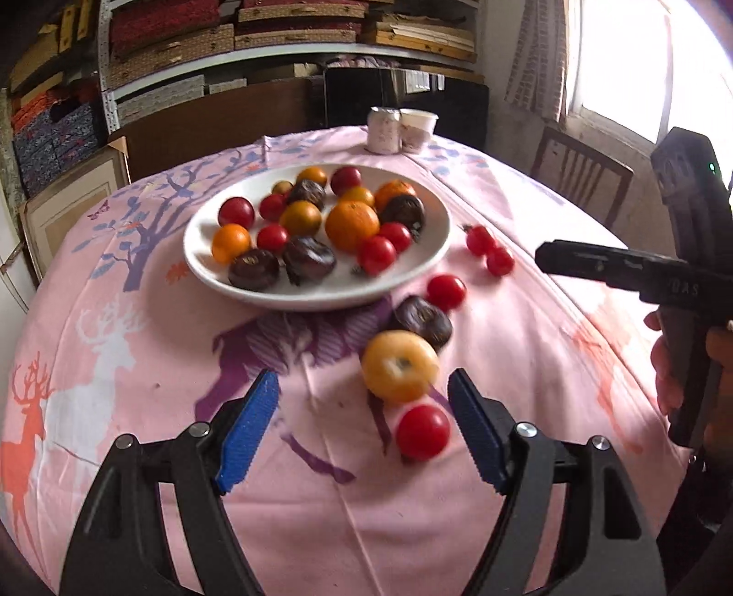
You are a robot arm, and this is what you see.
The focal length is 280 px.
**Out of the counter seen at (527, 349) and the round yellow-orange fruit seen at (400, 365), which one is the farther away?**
The counter.

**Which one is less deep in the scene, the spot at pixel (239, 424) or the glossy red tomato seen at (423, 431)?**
The spot at pixel (239, 424).

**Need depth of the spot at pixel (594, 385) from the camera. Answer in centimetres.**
~15.9 cm.

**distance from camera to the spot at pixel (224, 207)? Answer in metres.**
~0.242 m.

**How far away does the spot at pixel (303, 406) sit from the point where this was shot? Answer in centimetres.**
~15.8 cm.

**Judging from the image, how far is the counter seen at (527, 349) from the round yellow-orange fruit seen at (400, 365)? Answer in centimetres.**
~11.4 cm.

